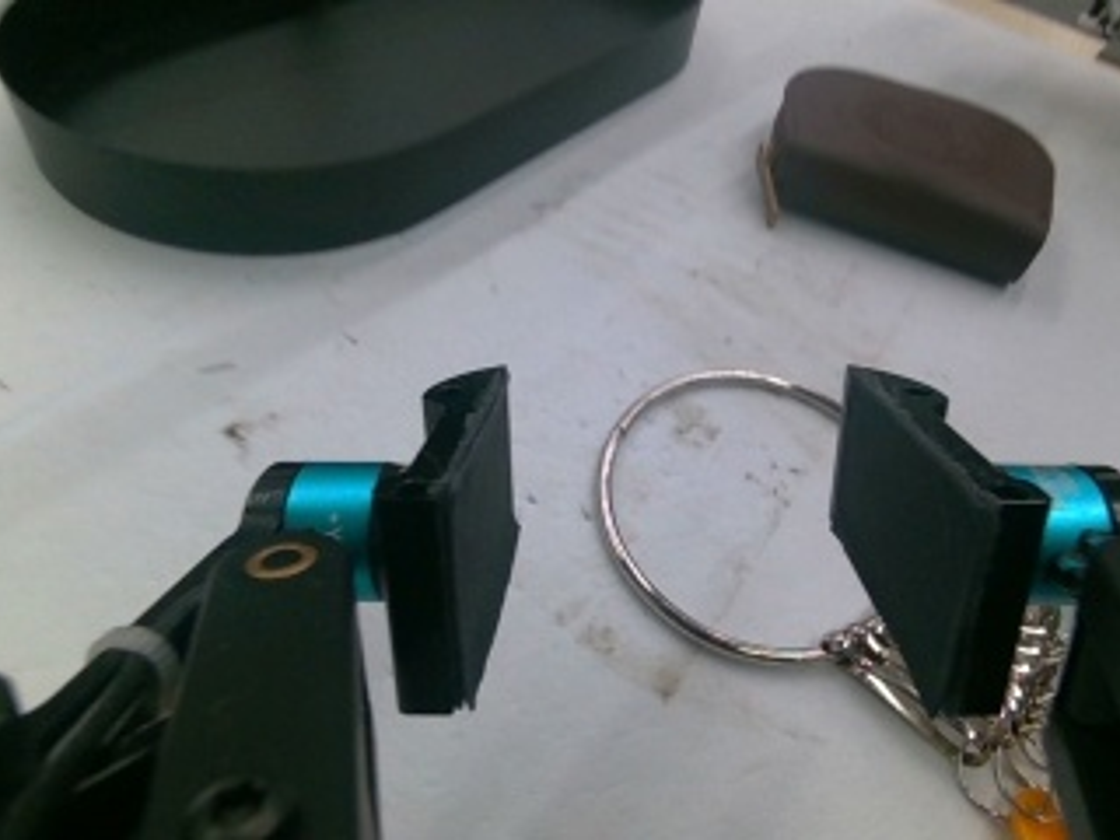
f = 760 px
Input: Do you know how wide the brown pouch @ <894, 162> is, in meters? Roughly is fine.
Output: 0.10
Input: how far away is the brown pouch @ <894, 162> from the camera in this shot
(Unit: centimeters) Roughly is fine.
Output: 27
